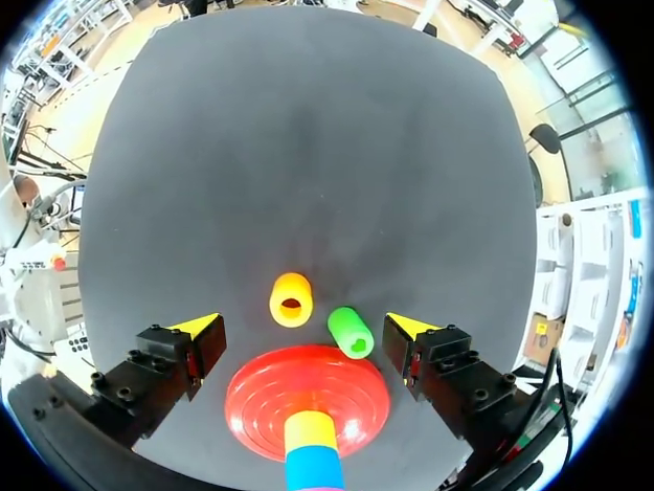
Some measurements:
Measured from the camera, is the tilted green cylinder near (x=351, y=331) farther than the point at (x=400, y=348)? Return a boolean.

true

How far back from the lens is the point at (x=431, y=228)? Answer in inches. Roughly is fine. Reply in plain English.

The distance from the camera to the point at (x=431, y=228) is 8 inches.

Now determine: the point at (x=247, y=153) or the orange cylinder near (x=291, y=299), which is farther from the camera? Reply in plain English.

Between the point at (x=247, y=153) and the orange cylinder near (x=291, y=299), the greater distance from the camera belongs to the point at (x=247, y=153).

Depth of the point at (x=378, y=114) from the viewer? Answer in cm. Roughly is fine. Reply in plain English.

The point at (x=378, y=114) appears at a camera distance of 20 centimetres.

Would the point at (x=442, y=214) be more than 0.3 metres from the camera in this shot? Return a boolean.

false

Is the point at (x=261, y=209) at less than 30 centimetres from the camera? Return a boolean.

true

